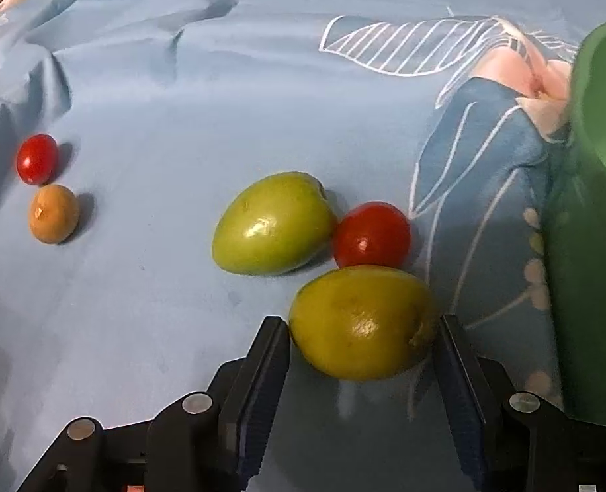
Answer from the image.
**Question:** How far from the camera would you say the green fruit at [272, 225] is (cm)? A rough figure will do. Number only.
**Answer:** 13

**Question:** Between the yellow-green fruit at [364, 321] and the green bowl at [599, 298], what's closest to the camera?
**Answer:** green bowl

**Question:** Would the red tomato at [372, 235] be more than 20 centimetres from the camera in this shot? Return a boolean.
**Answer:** False

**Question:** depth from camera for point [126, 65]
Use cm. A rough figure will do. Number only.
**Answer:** 21

